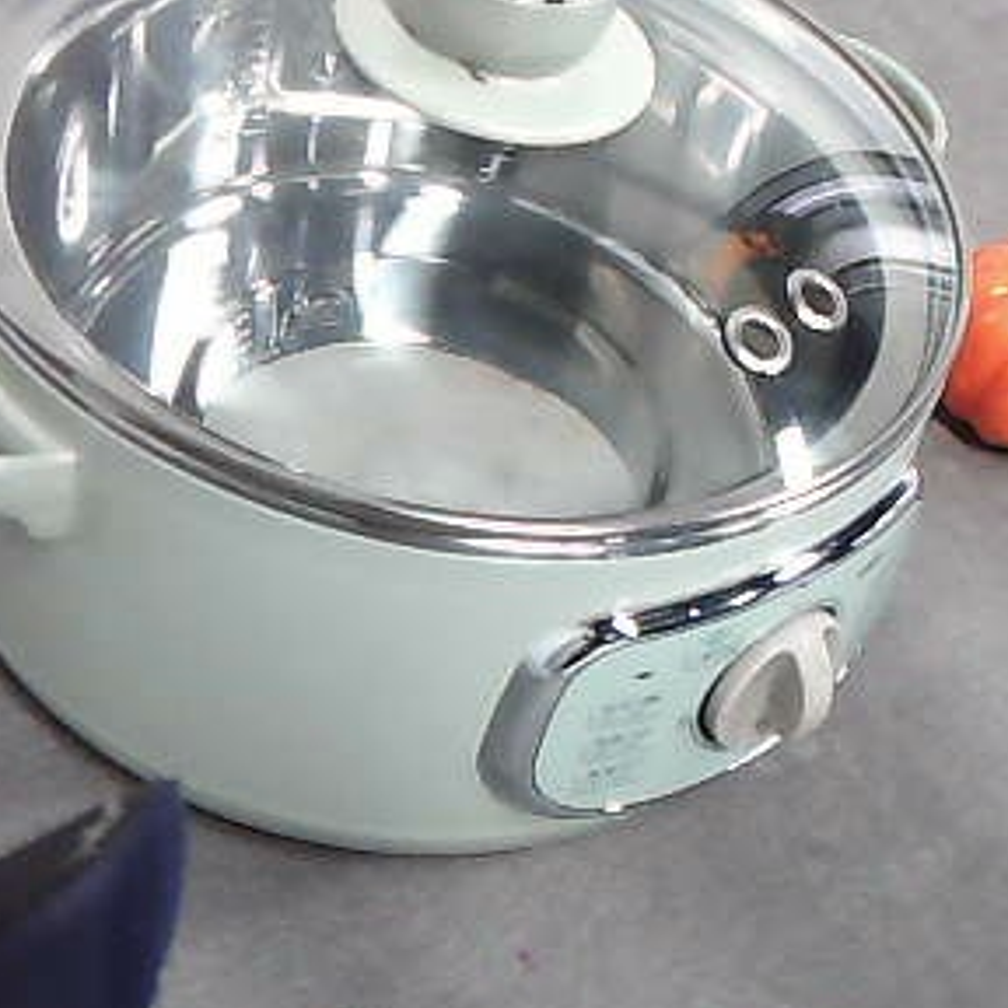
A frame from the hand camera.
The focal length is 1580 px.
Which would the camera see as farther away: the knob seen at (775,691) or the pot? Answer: the pot
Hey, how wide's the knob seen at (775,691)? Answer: approximately 3.7 cm
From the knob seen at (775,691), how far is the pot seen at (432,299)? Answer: approximately 20.3 cm
